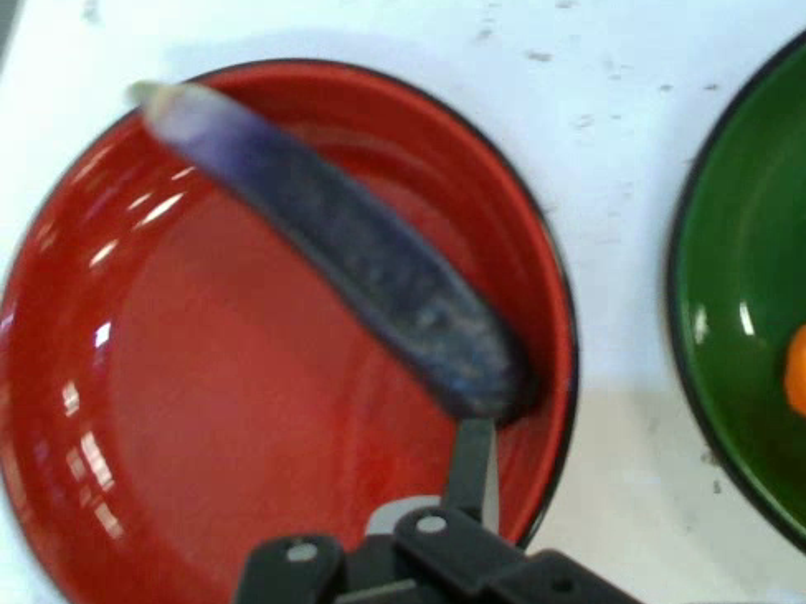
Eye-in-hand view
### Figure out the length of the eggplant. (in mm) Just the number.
182

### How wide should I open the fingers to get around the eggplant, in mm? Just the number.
35

